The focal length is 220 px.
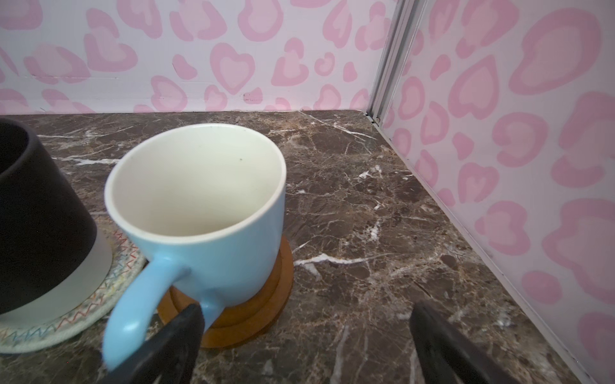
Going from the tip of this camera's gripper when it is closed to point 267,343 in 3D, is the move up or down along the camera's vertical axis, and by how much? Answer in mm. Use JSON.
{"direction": "down", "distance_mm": 54}

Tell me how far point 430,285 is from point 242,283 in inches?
6.93

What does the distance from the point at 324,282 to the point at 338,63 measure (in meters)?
0.379

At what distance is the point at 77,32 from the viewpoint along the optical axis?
305 mm

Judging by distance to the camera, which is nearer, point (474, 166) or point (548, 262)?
point (548, 262)

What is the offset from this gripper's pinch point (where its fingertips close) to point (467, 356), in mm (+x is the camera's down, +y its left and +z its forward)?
(-5, -49, -31)

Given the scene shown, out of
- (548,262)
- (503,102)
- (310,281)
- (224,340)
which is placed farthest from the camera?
(503,102)

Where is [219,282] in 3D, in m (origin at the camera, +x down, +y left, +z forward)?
(0.041, 0.041, 0.104)

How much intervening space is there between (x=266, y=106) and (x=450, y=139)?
1.087ft

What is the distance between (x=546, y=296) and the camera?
0.237m

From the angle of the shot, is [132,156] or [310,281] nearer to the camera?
[132,156]

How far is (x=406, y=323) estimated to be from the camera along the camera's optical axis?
17.7 cm

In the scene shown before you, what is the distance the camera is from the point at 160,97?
15.00 inches

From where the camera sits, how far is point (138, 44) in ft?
1.078

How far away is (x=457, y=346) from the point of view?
67mm

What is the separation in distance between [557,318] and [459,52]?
32.7 cm

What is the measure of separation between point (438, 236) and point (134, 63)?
492 millimetres

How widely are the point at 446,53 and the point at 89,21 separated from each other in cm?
51.8

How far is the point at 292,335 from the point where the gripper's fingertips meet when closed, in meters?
0.087

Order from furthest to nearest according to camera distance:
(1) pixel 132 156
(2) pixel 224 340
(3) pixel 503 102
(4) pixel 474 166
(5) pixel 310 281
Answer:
1. (4) pixel 474 166
2. (3) pixel 503 102
3. (5) pixel 310 281
4. (2) pixel 224 340
5. (1) pixel 132 156

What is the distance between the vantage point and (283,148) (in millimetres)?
325

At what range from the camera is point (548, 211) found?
9.13 inches

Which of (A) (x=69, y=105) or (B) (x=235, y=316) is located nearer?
(B) (x=235, y=316)

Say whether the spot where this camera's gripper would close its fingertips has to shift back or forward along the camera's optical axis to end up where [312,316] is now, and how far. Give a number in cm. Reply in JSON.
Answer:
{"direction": "forward", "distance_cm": 7.9}

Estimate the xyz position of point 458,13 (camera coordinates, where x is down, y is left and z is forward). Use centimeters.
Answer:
(-23.7, -21.7, 30.7)

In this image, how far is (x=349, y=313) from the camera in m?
0.178

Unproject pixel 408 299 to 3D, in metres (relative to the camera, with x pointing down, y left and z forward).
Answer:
(0.090, -0.091, 0.191)
